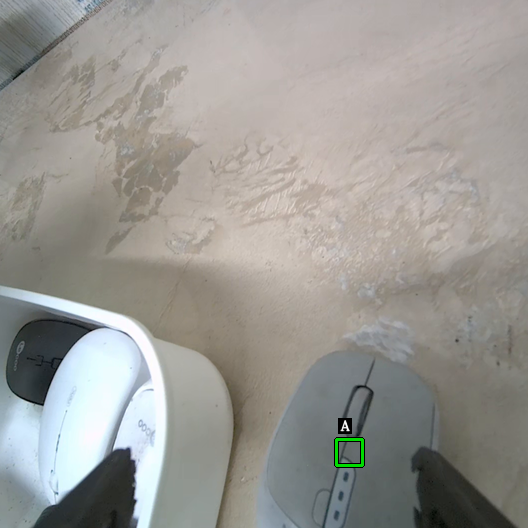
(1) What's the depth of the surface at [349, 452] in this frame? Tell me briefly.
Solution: The camera sees the surface at [349, 452] at a depth of 4.9 inches.
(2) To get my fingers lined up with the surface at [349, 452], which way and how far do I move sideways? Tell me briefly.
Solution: Taken left-right from the claw, the surface at [349, 452] is located 1.1 inches right.
